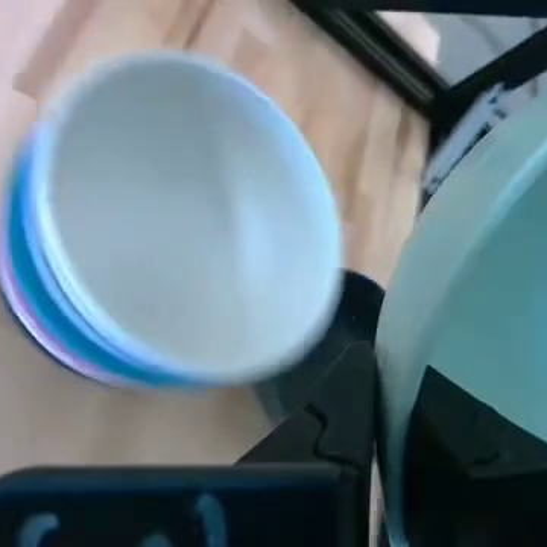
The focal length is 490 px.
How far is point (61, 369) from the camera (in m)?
0.315
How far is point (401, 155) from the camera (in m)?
0.610
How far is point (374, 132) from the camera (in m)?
0.585
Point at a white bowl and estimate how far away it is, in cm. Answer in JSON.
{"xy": [192, 234], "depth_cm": 27.3}
